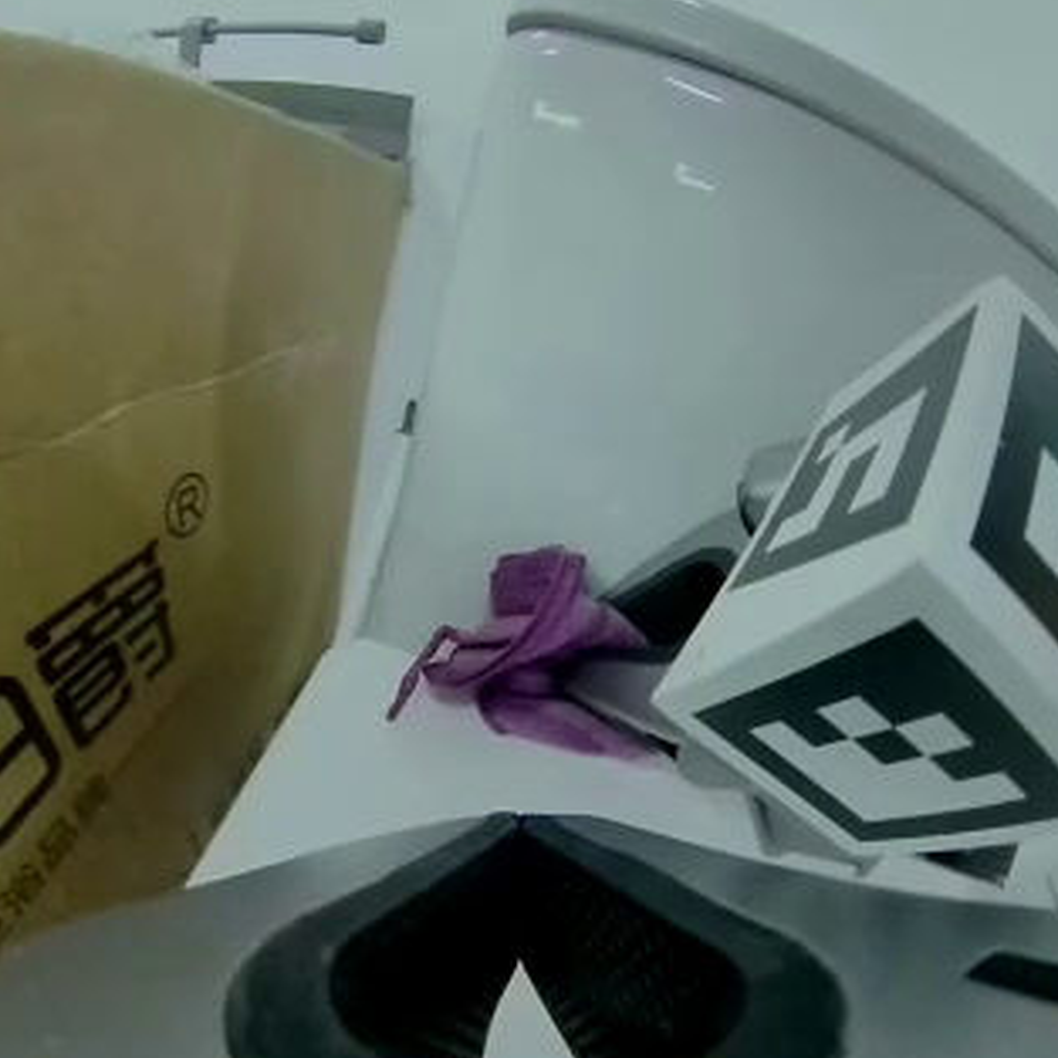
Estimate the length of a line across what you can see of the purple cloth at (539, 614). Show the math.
Real size: about 8.0 cm
Endpoints: (517, 735), (552, 548)
Size in pixels = sqrt((552 - 517)^2 + (735 - 548)^2) = 190 px
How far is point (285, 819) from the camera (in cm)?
17.1
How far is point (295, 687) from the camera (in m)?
0.47
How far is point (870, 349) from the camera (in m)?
0.17
